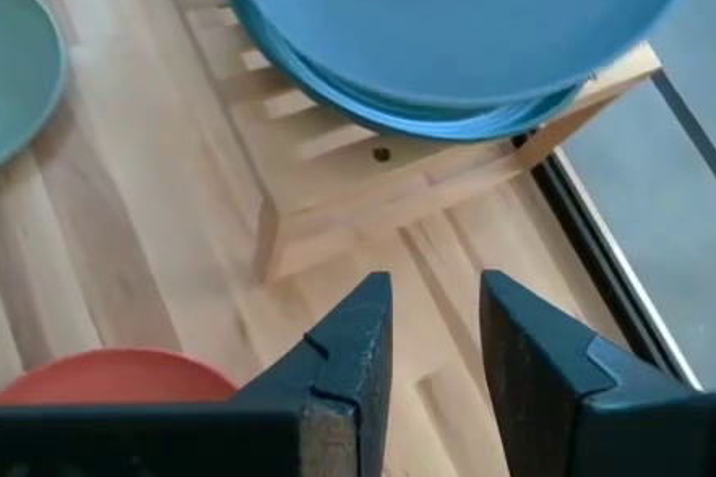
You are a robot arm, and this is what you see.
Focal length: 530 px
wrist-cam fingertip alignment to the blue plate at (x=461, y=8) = Right 0.8 inches, up 2.2 inches.
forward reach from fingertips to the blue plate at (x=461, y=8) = 5.7 inches.
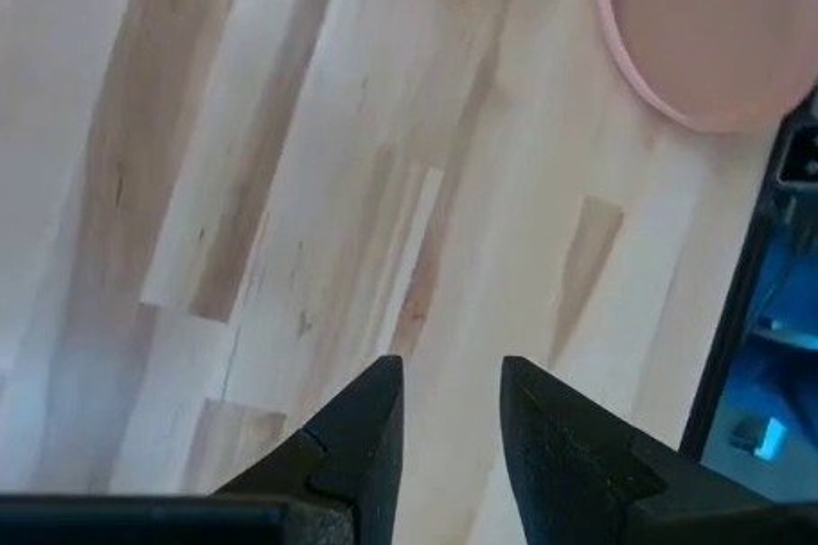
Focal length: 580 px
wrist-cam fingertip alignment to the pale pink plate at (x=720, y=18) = Right 7.6 inches, up 3.5 inches.
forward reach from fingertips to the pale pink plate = 12.5 inches.
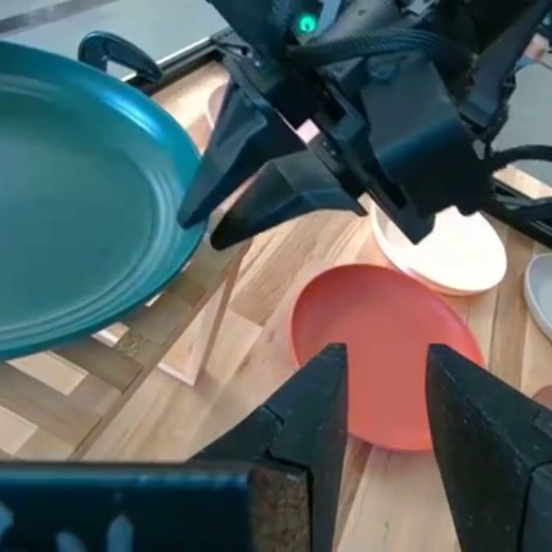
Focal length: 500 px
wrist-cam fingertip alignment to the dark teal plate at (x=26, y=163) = Left 7.0 inches, up 1.0 inches.
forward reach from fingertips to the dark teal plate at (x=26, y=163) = 6.4 inches.
